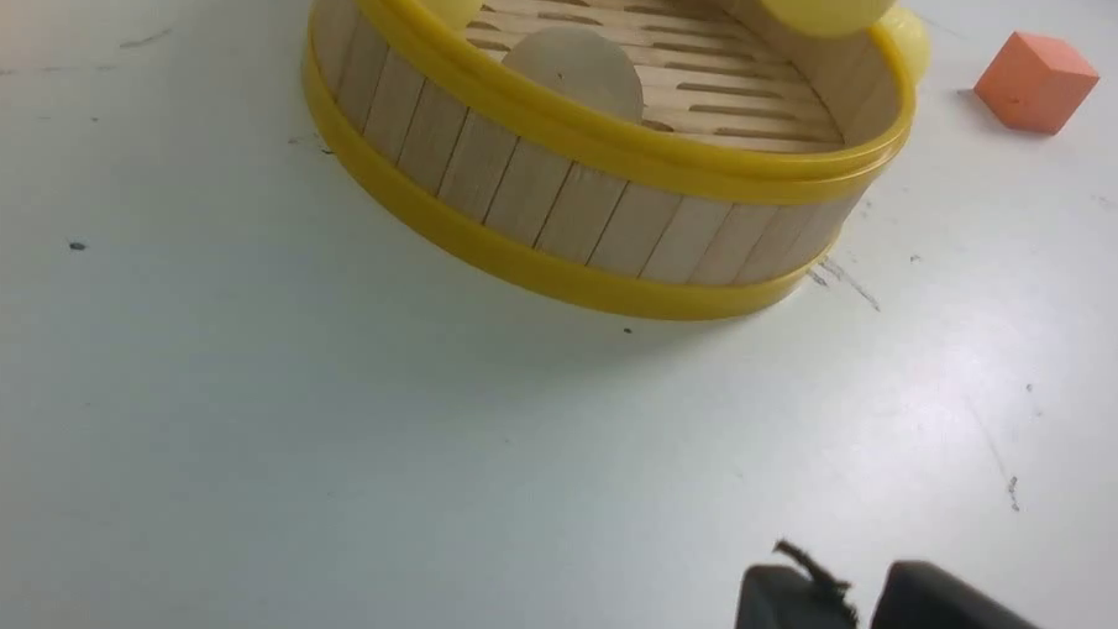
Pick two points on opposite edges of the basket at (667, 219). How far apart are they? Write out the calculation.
Actual size ≈ 21.5 cm
Edges: (314, 113), (912, 113)
Apparent size = 912 - 314 = 598 px
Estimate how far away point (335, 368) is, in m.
0.33
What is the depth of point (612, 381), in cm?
35.7
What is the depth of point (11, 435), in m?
0.28
